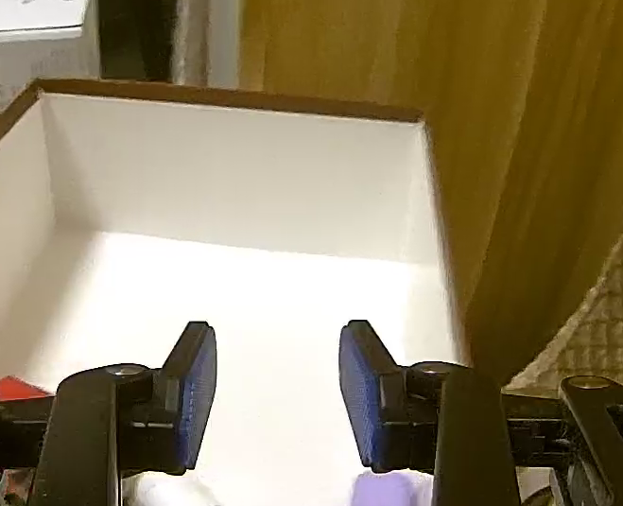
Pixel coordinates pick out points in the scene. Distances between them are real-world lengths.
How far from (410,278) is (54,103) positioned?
9.54 inches

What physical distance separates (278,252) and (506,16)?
0.360 metres

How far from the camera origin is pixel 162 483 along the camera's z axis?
299 mm

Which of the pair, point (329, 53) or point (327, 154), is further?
point (329, 53)

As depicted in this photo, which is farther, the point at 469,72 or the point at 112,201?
the point at 469,72

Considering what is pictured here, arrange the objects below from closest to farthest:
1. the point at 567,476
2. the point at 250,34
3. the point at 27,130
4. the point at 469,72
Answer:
the point at 567,476 → the point at 27,130 → the point at 250,34 → the point at 469,72

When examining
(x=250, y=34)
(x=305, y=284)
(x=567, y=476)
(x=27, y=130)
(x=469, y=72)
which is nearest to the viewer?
(x=567, y=476)

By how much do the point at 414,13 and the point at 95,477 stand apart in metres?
0.627

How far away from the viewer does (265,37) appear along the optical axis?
2.060 ft

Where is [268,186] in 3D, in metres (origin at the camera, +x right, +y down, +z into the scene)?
(-0.027, -0.041, 0.441)

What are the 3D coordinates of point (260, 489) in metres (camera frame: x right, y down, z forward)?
(-0.023, 0.115, 0.330)

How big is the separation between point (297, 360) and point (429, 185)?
124 millimetres

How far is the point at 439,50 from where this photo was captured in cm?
66.2

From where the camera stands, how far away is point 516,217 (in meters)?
0.810

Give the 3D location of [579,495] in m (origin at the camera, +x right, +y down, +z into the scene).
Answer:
(0.032, 0.030, 0.078)

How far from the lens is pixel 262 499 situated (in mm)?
326

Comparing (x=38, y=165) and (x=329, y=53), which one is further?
(x=329, y=53)

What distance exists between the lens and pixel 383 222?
0.452 meters

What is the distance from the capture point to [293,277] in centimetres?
45.6

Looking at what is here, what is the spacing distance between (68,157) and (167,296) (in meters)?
0.111

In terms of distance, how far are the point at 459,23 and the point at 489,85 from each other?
80 mm

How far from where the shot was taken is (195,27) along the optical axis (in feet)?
4.486

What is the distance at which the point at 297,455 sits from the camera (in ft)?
1.147
